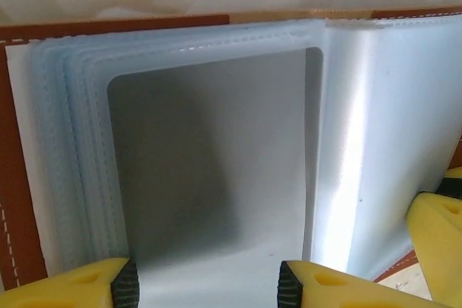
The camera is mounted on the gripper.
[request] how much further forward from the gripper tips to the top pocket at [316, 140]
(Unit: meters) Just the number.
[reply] 0.028
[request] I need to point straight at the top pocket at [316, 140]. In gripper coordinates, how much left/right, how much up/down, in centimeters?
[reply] right 3.0, up 2.2
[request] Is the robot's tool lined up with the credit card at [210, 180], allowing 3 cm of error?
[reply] Yes.
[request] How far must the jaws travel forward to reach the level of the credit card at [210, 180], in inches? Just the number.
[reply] 0.5
